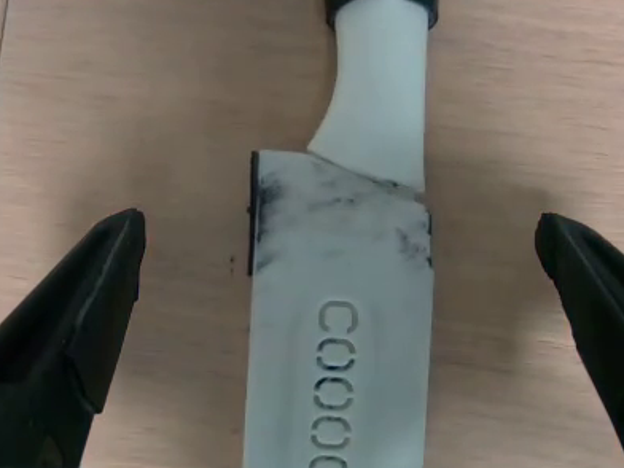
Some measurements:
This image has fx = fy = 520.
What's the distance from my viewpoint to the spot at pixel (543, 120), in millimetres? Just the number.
149
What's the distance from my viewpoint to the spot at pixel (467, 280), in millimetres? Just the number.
141
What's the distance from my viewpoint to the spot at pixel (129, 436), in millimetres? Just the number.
130
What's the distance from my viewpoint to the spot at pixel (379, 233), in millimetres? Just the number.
126
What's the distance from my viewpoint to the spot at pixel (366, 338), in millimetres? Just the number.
123
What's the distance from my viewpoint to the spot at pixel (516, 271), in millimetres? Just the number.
142
